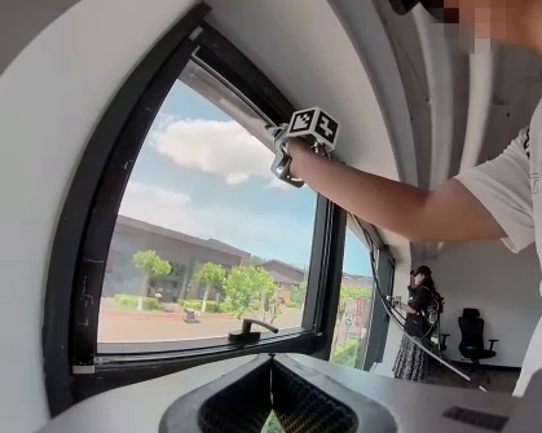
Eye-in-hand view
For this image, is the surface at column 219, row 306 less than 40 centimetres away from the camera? No
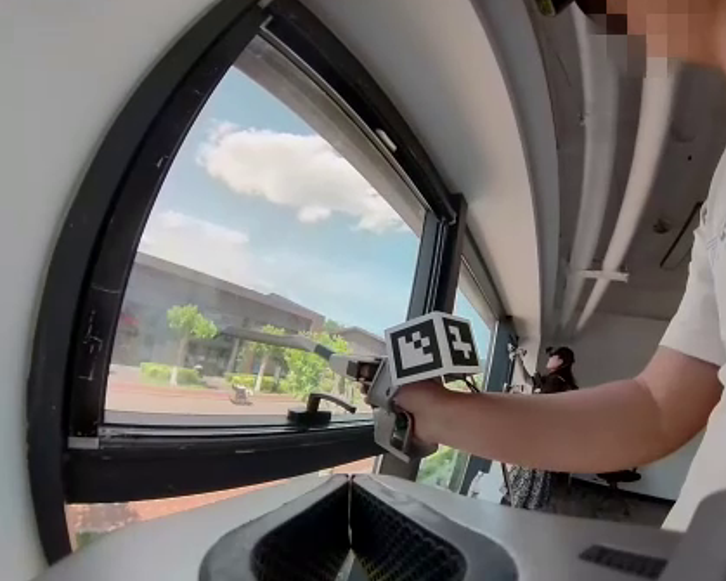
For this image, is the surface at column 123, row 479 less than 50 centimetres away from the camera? Yes
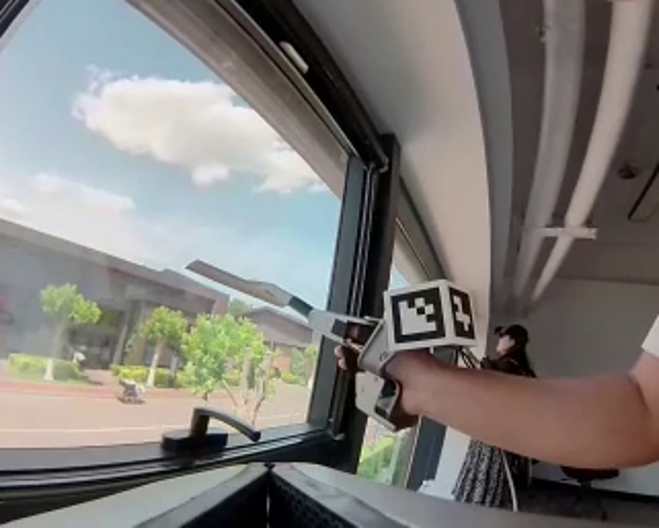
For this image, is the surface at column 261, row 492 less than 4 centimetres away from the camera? No
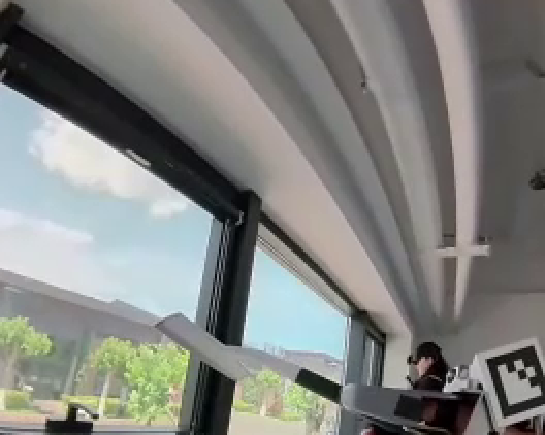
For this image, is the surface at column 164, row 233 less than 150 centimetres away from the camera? Yes
